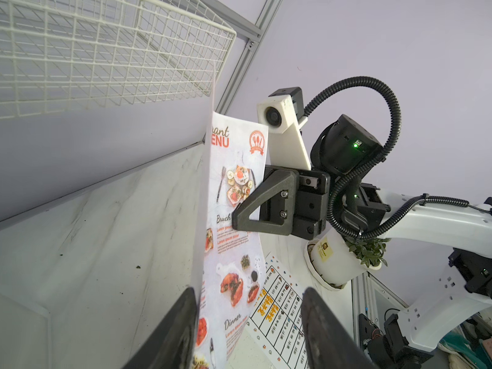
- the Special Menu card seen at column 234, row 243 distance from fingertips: 9.5 cm
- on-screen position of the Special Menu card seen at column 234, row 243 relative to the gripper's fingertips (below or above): above
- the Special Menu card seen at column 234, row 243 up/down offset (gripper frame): down: 4.4 cm
